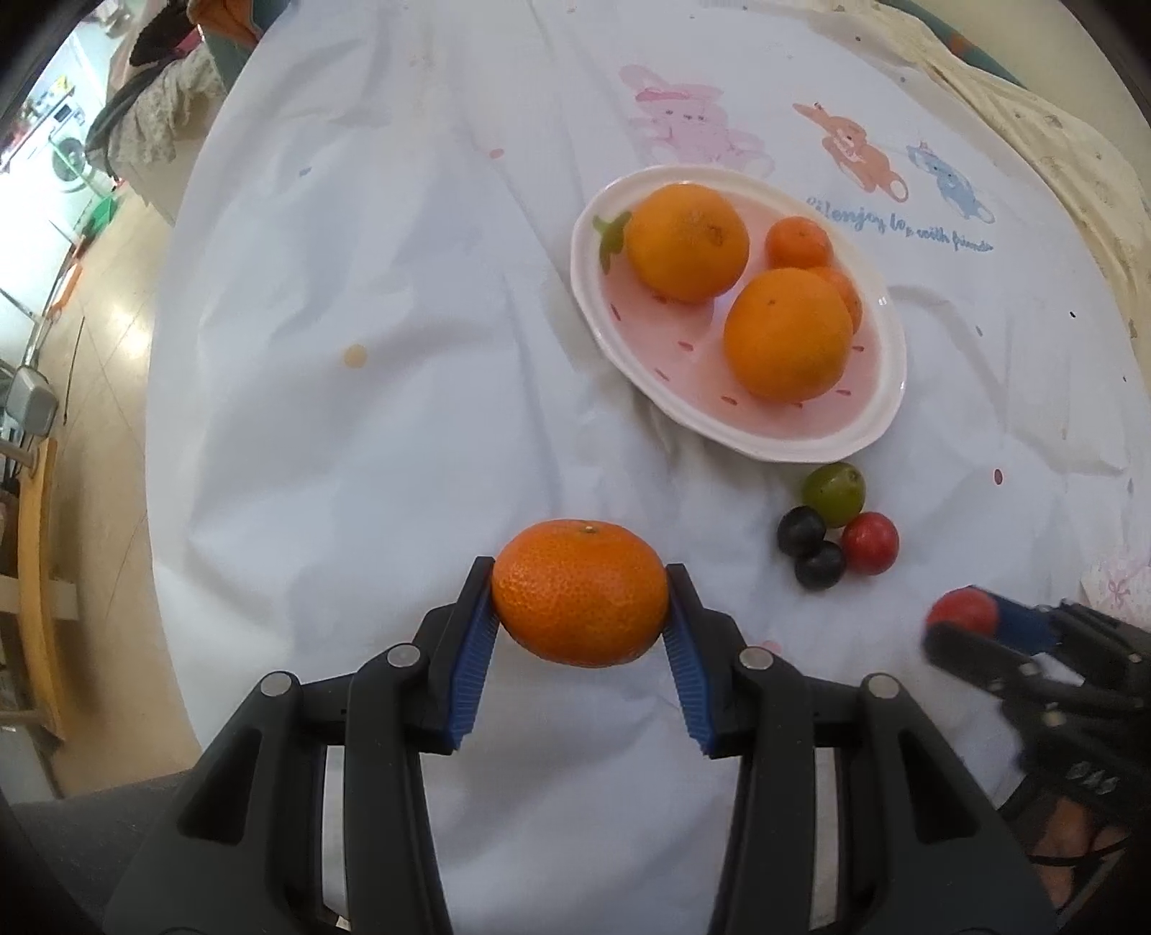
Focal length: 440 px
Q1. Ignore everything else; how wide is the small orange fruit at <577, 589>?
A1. around 4.2 centimetres

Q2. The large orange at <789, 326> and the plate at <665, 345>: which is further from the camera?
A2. the plate

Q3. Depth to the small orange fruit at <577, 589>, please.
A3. around 9.4 centimetres

